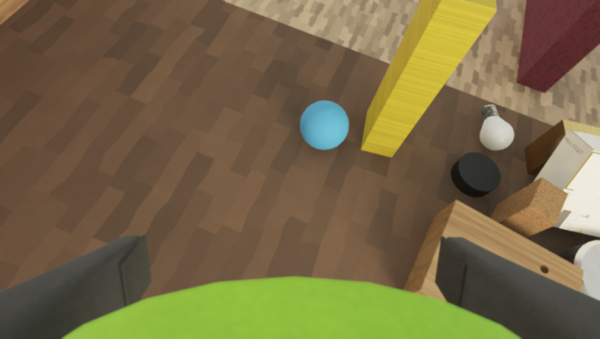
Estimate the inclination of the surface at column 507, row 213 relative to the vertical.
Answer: 0 degrees
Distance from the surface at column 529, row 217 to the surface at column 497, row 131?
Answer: 11.4 cm
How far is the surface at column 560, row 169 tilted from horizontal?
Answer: 90 degrees
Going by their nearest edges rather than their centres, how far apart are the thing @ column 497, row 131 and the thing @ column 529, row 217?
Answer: 6.2 cm
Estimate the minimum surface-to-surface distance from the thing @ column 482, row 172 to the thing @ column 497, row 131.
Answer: 1.7 cm
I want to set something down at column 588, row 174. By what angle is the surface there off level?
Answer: 61 degrees
